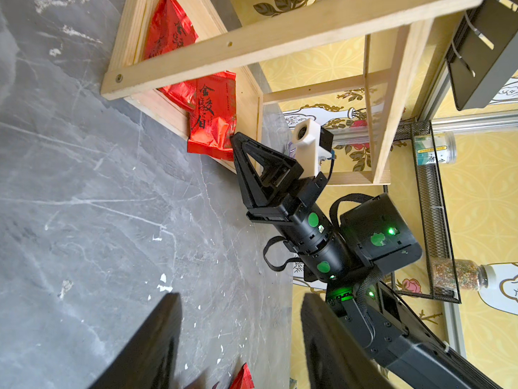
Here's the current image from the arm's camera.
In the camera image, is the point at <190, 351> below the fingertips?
yes
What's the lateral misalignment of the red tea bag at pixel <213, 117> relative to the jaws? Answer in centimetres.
left: 2.6 centimetres
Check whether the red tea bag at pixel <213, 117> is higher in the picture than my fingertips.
yes
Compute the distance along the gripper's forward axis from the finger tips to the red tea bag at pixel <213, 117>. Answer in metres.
0.194 metres
